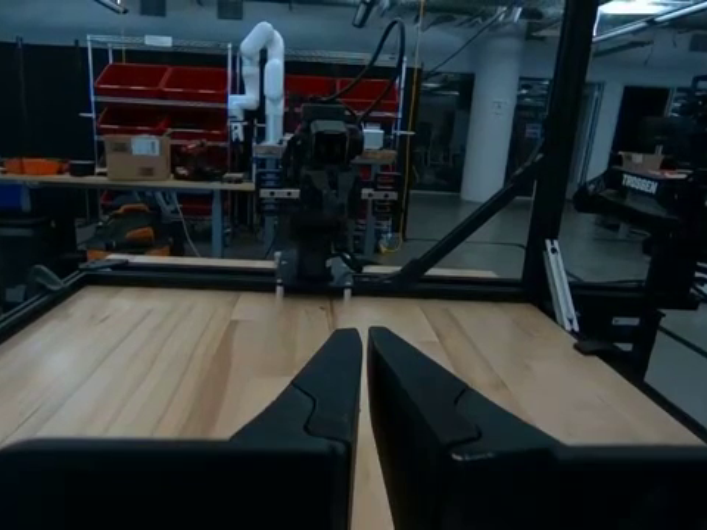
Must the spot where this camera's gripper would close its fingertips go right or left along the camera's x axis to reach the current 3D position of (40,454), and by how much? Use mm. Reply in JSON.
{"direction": "left", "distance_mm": 27}

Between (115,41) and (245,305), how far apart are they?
4718 mm

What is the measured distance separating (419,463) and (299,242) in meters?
0.70

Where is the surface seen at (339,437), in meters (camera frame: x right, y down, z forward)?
(-0.002, 0.022, 0.059)

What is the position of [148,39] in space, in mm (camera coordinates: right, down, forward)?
(-1959, -2153, 4426)

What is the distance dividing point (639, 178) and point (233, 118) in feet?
7.78

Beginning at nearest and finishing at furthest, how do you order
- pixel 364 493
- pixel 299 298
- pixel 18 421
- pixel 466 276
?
pixel 364 493, pixel 18 421, pixel 299 298, pixel 466 276

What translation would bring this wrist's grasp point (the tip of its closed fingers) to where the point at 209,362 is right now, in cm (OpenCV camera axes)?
(-16.7, 9.0, 41.9)

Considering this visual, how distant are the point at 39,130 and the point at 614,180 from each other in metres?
4.73

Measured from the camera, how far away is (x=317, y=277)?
0.77 meters

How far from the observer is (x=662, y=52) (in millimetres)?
5023

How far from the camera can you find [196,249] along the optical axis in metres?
3.39

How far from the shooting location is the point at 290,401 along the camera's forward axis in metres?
0.07

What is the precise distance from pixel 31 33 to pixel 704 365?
5.78m

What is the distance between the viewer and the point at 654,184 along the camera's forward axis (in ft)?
2.65

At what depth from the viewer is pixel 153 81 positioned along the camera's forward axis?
4444mm

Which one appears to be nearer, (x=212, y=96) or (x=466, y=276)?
(x=466, y=276)

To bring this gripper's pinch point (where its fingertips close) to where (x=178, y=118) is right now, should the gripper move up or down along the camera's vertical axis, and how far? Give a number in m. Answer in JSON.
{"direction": "up", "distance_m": 1.418}

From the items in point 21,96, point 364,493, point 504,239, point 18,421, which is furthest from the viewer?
point 504,239

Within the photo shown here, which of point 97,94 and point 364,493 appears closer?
point 364,493

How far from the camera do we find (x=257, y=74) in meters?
2.63

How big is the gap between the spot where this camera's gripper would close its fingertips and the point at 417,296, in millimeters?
698

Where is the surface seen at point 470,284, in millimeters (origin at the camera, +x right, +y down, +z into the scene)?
(204, 35, 849)

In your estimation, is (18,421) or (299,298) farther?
(299,298)

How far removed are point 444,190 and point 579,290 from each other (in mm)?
4797

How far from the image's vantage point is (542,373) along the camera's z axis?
570mm

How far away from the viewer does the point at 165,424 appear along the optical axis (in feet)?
1.34
